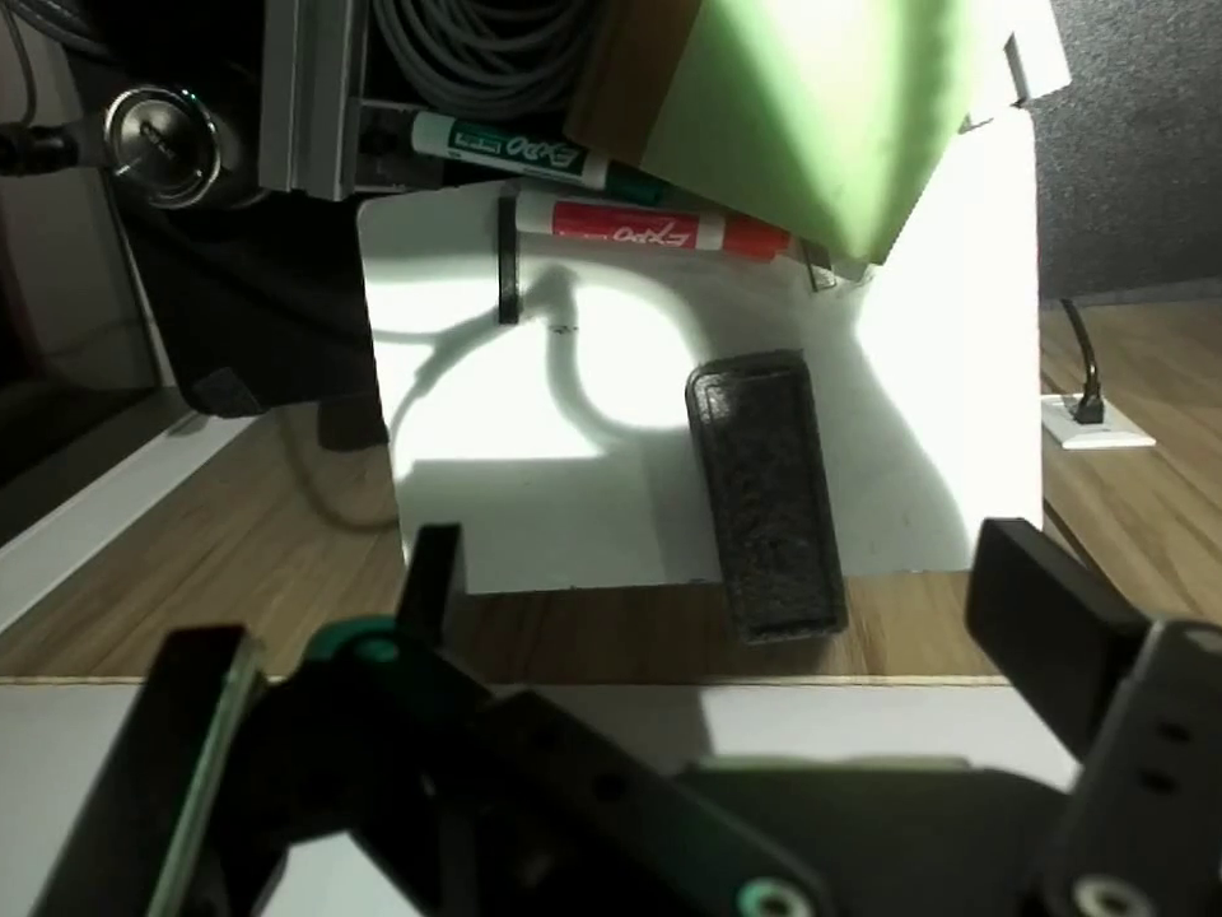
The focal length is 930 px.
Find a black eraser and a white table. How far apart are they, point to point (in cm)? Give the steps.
Black eraser: at (766, 497), depth ~ 42.6 cm
White table: at (556, 522), depth ~ 46.5 cm
Difference in the image plane ~ 9.7 cm
Depth difference = 46.5 - 42.6 = 3.9 cm
Total distance = sqrt(difference in the image plane**2 + depth difference**2) = sqrt(9.7**2 + 3.9**2) = 10.5 cm
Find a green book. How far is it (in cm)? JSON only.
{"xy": [772, 140], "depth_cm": 37.8}
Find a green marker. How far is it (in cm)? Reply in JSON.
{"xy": [517, 152], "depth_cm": 41.4}
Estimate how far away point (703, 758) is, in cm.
59.7
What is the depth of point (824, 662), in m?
0.663
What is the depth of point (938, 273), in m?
0.402
